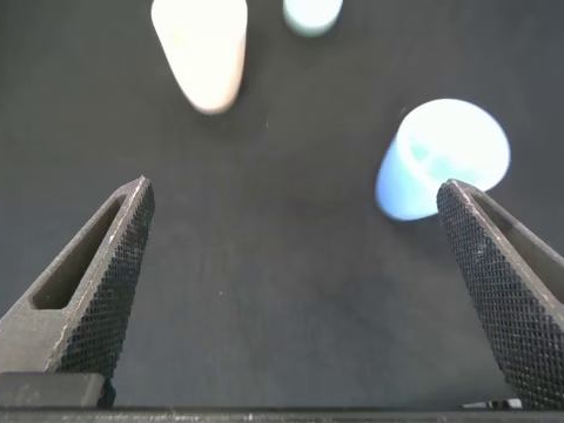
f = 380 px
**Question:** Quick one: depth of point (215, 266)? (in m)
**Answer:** I'd estimate 0.341 m.

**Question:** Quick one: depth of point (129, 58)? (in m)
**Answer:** I'd estimate 0.406 m.

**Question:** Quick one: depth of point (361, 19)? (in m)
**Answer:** I'd estimate 0.435 m.

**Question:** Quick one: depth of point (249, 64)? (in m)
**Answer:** I'd estimate 0.412 m.

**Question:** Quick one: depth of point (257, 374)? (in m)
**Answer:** I'd estimate 0.317 m.

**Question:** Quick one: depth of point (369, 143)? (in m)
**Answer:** I'd estimate 0.388 m.

